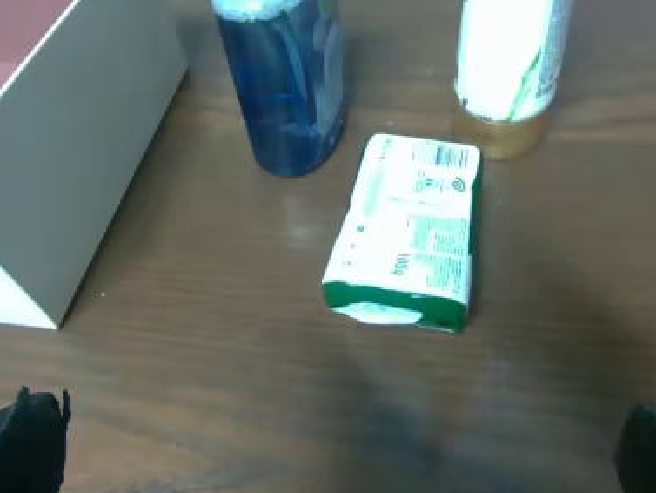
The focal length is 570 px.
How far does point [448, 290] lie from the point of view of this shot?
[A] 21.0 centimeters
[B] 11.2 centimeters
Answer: [A]
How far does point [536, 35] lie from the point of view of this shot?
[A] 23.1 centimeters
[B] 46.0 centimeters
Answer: [A]
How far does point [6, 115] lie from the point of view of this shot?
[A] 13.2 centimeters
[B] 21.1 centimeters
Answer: [B]
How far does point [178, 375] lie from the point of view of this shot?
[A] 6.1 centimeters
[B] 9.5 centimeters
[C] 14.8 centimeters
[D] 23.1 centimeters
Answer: [D]
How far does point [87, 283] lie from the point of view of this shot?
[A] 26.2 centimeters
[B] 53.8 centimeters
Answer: [A]
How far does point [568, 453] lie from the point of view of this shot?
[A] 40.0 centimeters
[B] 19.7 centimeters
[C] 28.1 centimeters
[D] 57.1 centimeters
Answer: [B]
